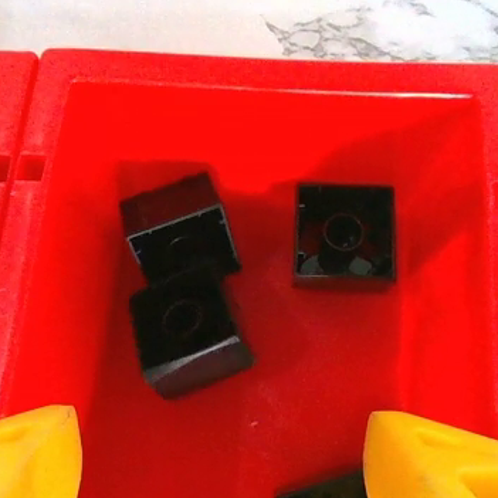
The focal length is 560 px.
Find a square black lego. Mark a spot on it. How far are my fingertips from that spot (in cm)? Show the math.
Where the fingertips would meet: pixel (223, 438), depth ≈ 9.3 cm
Square black lego: pixel (189, 342), depth ≈ 16.3 cm
Ahead = object depth - fingertip depth = 16.3 - 9.3 = 7.0 cm
Right of the fingertips ≈ -0.9 cm
Down from the fingertips ≈ -0.1 cm
Total distance = sqrt(ahead^2 + right^2 + down^2) = sqrt(7.0^2 + (-0.9)^2 + (-0.1)^2) = 7.1 cm
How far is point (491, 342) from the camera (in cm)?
11.5
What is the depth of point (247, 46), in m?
0.234
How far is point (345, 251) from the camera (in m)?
0.178
